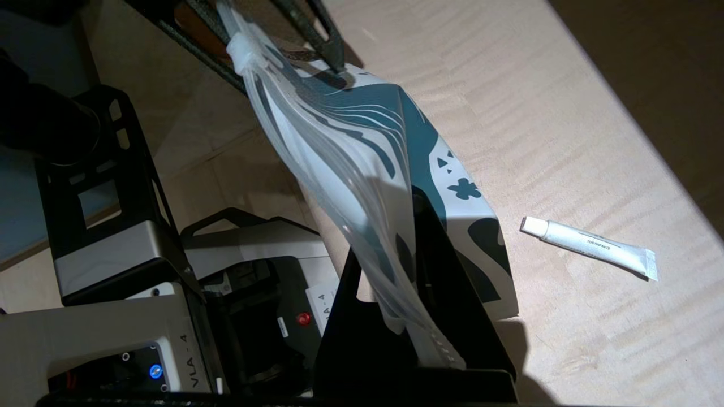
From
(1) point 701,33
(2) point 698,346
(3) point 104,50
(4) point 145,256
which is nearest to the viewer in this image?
(2) point 698,346

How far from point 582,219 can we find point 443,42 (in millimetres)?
152

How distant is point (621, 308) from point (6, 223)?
151.3 centimetres

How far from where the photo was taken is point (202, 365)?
0.45 meters

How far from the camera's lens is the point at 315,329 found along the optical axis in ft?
2.46

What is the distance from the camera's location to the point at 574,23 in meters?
0.25

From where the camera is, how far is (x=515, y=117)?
0.24m

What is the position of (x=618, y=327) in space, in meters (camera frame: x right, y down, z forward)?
(0.144, 0.070, 0.208)

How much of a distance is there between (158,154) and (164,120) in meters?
0.12

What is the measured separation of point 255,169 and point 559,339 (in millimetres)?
1047

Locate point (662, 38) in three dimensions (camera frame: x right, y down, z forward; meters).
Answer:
(0.192, -0.109, 0.235)

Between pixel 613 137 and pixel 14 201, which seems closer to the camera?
pixel 613 137

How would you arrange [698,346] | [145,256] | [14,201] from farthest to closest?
1. [14,201]
2. [145,256]
3. [698,346]

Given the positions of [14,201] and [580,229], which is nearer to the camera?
[580,229]

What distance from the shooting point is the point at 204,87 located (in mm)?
1231

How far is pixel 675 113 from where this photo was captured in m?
0.23

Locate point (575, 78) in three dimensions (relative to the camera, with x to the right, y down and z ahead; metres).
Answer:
(0.138, -0.083, 0.239)

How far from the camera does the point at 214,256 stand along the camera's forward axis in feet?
2.67

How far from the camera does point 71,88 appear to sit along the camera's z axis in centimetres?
117.6

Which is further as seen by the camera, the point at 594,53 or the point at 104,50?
the point at 104,50

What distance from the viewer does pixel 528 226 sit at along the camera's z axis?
0.22 metres

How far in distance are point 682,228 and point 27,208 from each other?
1485 millimetres

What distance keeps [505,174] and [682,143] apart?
0.11 m
